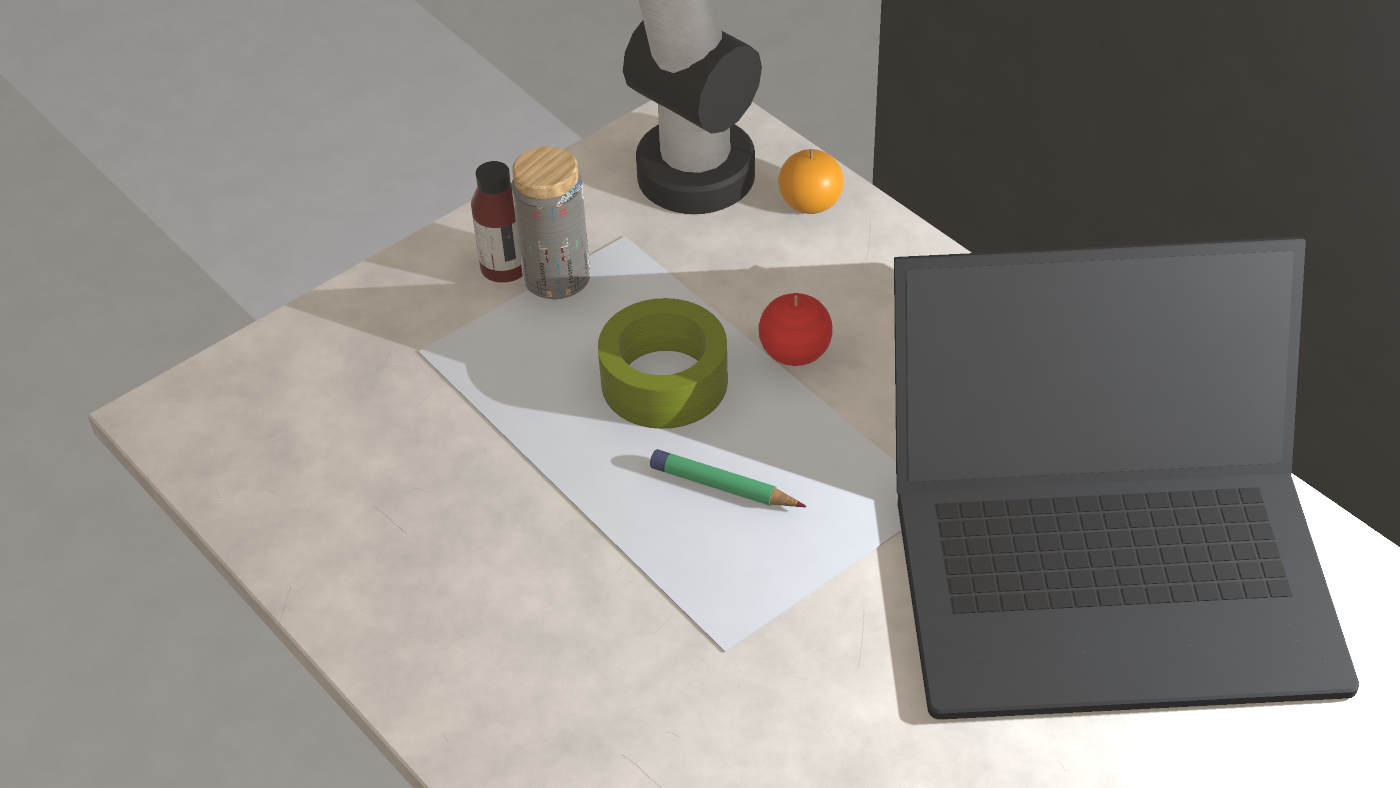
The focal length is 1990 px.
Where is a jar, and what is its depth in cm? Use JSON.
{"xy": [550, 222], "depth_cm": 173.8}
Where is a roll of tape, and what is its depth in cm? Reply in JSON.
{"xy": [663, 391], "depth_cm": 166.8}
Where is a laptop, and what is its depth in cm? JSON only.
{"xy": [1108, 480], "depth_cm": 163.1}
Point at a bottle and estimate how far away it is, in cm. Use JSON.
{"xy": [496, 223], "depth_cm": 178.0}
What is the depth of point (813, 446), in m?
1.683
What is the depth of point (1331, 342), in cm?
192.5
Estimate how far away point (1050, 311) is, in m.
1.581
